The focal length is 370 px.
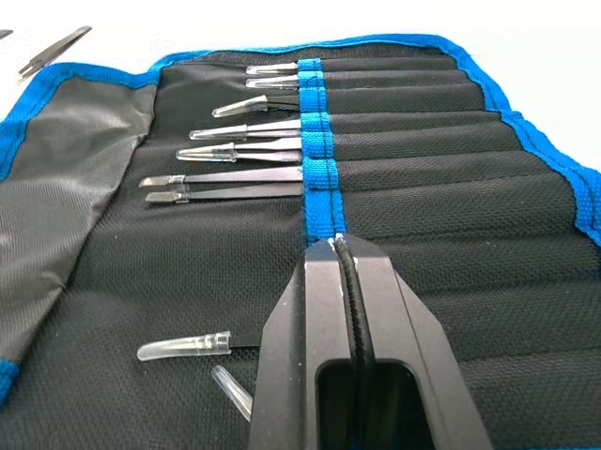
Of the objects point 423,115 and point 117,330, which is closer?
point 117,330

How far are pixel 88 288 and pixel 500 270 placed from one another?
128 mm

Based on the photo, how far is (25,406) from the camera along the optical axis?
94 mm

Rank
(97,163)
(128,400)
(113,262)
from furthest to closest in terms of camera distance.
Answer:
(97,163), (113,262), (128,400)

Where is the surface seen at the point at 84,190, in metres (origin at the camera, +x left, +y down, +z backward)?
(0.083, -0.013, -0.141)

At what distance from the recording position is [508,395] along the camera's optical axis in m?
0.087

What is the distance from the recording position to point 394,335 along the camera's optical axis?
0.204 feet

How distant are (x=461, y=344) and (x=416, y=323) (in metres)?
0.040

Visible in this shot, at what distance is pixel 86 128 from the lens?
16.7 centimetres

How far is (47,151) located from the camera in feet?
0.511

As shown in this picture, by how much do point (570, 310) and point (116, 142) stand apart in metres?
0.180

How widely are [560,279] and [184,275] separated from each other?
11.3cm

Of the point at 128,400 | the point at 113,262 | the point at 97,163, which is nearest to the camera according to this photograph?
the point at 128,400

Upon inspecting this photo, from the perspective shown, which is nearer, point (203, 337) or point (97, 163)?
point (203, 337)

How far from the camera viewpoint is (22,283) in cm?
11.3

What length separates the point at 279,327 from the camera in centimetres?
6.6

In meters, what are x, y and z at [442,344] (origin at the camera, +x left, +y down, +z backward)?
(-0.024, 0.020, -0.062)

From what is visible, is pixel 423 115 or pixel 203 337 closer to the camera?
pixel 203 337

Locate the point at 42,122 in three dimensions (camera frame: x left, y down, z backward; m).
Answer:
(0.115, -0.046, -0.163)

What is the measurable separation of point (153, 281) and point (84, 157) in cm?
7.9

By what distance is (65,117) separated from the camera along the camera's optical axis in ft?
0.553

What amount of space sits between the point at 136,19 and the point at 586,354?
1.184 feet

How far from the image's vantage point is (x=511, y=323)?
100mm
